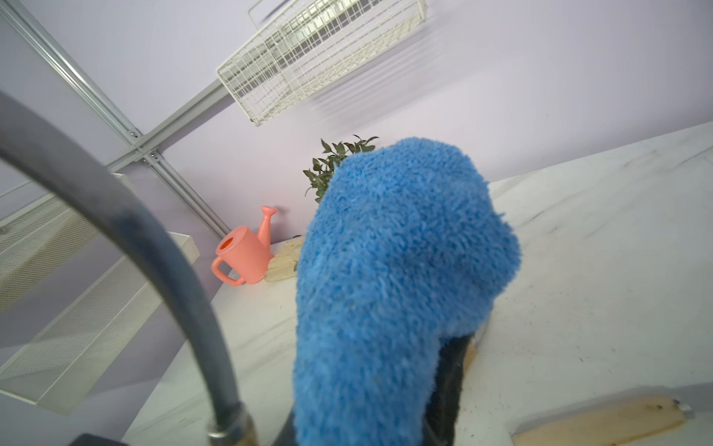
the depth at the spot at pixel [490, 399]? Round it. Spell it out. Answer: Twenty-seven centimetres
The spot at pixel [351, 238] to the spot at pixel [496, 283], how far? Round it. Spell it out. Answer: Four centimetres
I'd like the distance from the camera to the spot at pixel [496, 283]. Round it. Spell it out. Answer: Six centimetres
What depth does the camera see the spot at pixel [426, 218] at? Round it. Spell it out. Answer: Six centimetres
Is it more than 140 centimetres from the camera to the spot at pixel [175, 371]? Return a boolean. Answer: False
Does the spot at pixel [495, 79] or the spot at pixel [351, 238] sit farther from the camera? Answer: The spot at pixel [495, 79]
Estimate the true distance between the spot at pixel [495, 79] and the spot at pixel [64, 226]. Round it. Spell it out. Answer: Seventy-six centimetres
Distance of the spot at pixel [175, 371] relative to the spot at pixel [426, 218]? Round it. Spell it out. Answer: Seventy-three centimetres
